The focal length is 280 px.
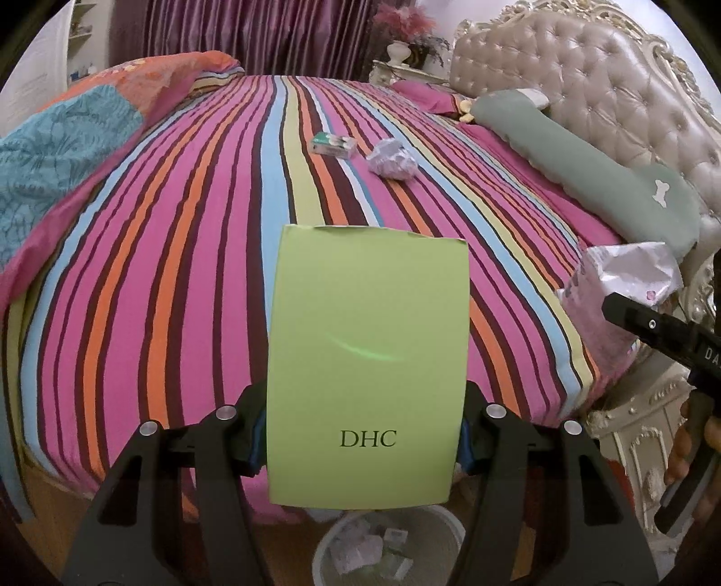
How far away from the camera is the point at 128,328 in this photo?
0.162m

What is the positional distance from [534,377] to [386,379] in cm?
22.9

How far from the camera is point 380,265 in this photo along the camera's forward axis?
0.222ft

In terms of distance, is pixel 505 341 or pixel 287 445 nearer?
pixel 287 445

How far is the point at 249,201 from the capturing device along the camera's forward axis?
0.934 feet

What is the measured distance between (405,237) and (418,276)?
0.034 ft

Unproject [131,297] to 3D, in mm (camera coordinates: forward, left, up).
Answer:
(178, 195, -3)

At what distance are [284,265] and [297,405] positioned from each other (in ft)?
0.115

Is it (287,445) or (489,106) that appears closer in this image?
(287,445)

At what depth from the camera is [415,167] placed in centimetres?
36.1

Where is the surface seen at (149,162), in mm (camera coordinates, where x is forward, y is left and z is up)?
(311, 337, 210)

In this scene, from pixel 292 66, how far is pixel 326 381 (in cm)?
280.0

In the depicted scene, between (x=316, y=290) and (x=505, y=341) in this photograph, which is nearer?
(x=316, y=290)

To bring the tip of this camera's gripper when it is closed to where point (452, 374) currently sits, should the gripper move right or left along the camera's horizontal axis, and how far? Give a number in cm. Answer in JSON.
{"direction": "right", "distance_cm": 2.4}

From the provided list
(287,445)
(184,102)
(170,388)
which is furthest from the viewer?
(184,102)

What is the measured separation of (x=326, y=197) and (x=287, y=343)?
0.284m

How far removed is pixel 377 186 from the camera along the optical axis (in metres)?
0.361

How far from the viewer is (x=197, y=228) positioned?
0.243m

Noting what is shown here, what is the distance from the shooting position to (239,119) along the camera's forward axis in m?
0.462

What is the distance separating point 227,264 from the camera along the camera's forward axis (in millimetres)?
222

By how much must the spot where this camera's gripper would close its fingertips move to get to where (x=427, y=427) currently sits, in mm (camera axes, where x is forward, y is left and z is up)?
(-65, -18, 0)

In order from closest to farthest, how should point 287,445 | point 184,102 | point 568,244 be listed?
1. point 287,445
2. point 568,244
3. point 184,102

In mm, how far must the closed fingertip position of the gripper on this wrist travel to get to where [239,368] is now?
93

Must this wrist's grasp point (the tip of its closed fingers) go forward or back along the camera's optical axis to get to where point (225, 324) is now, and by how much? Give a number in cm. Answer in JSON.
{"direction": "forward", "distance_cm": 5.7}

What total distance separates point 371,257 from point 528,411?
0.228 m

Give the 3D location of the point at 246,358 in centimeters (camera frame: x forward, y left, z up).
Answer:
(17.7, 7.8, -4.5)

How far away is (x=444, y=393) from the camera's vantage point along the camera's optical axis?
0.220ft
